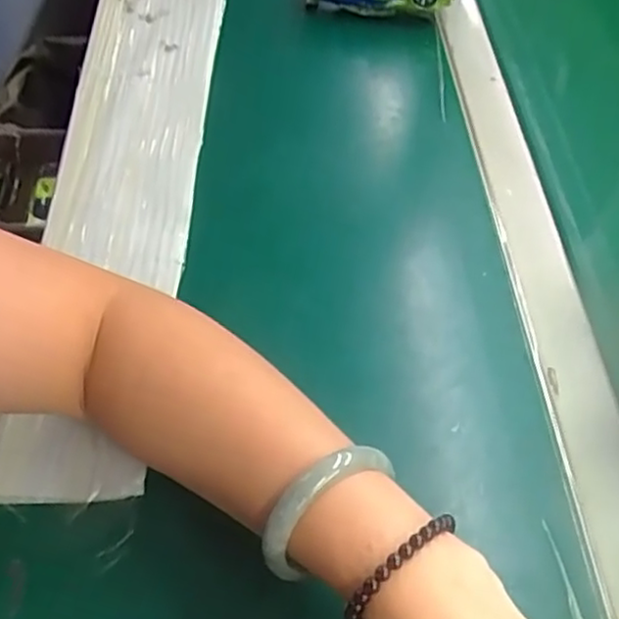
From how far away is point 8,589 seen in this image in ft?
1.038

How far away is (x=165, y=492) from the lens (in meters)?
0.344

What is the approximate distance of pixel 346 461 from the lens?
26.8 centimetres

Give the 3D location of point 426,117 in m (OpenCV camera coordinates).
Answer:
(0.094, -0.152, 0.541)

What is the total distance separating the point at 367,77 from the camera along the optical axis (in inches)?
22.98

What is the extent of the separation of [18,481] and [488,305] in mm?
279

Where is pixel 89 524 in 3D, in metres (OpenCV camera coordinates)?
(-0.107, 0.106, 0.336)

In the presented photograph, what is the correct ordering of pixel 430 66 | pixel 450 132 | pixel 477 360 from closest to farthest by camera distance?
pixel 477 360 → pixel 450 132 → pixel 430 66

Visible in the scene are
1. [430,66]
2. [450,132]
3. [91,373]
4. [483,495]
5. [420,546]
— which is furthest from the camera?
[430,66]

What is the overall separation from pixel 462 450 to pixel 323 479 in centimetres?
12.4

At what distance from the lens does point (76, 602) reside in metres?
0.315

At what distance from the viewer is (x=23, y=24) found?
3.961 feet

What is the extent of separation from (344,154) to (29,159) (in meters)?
0.456

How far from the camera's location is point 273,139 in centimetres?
54.8

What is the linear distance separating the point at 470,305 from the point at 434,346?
1.65 inches

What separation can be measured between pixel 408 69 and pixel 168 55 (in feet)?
0.651

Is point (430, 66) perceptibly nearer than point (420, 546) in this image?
No

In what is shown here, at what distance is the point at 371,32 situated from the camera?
627 millimetres

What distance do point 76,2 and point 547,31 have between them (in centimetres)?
77.8

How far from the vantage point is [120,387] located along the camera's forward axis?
0.305 metres

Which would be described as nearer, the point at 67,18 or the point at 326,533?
the point at 326,533

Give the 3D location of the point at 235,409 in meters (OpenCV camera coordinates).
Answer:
(-0.030, 0.042, 0.282)

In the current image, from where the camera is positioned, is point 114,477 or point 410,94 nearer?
point 114,477
